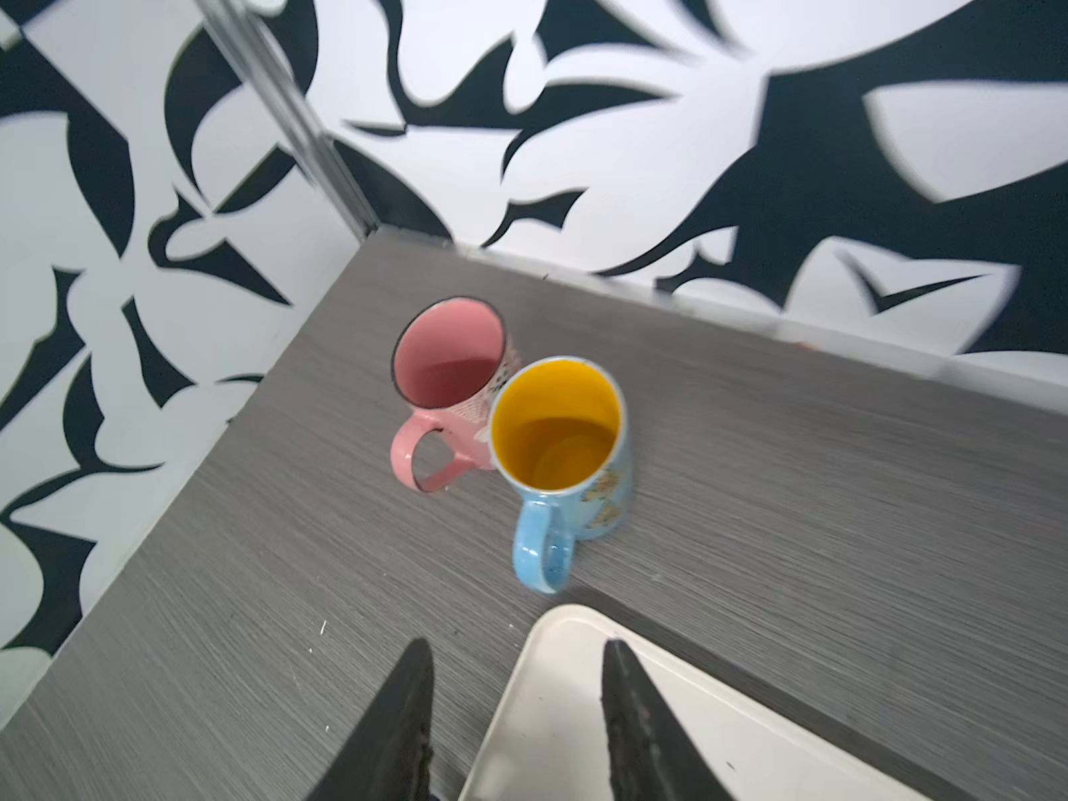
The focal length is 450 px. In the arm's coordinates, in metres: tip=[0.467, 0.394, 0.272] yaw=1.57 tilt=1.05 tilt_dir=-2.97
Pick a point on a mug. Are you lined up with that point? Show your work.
Mug: at (456, 360)
Spot straight below the gripper: (622, 687)
Gap right in the image ≈ -0.096 m
Gap up in the image ≈ 0.211 m
Image right, in the arm's axes = (cos(yaw), sin(yaw)) = (cos(1.57), sin(1.57)) = (0.001, 1.000)
Image up, in the arm's axes = (-sin(yaw), cos(yaw)) = (-1.000, 0.001)
Move = gap right × image right + gap up × image up = -0.096 × (0.001, 1.000) + 0.211 × (-1.000, 0.001) = (-0.211, -0.096) m
New position = tip + move = (0.467, 0.394) + (-0.211, -0.096) = (0.256, 0.298) m
Length of the move = √((-0.211)² + (-0.096)²) = 0.232 m
Lined up (within 0.02 m)? 0.232 ≥ 0.02, so no
